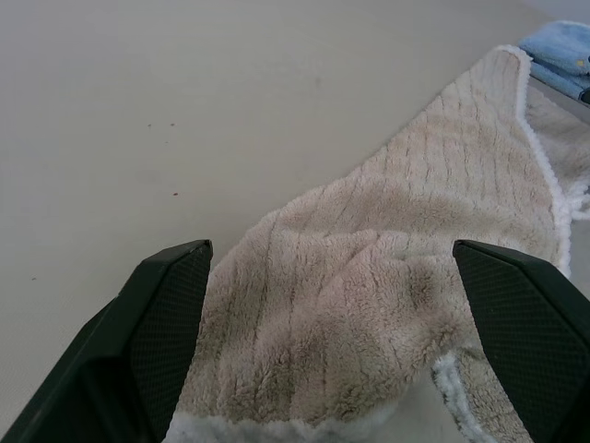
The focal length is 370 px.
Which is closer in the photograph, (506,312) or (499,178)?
(506,312)

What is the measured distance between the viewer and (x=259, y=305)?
0.377 ft

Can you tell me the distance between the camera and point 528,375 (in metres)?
0.07

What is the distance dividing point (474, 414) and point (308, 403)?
60mm

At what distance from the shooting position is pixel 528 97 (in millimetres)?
299

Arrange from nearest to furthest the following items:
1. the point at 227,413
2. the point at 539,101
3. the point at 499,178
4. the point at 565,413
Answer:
the point at 565,413 → the point at 227,413 → the point at 499,178 → the point at 539,101

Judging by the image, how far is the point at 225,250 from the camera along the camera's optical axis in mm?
141

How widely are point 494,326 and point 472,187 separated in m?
0.12

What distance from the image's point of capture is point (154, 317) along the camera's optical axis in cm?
6.6

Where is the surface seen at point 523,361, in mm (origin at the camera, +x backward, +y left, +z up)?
(-72, -46, -28)

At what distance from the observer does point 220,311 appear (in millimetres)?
111

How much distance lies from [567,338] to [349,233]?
9.0 centimetres

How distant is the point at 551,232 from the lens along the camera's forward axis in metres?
0.17

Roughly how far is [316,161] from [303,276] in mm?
83

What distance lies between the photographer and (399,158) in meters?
0.19

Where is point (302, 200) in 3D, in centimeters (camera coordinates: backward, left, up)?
(-15.3, -0.3, 0.9)

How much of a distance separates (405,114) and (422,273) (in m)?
0.14

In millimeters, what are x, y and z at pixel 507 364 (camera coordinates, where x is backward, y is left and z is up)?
(-77, -45, -30)

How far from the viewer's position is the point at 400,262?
0.421ft

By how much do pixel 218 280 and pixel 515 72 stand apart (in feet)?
0.99

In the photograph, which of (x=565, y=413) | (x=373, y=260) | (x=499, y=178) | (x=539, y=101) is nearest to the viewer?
(x=565, y=413)

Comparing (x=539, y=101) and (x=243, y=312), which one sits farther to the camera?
(x=539, y=101)

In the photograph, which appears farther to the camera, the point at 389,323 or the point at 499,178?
the point at 499,178
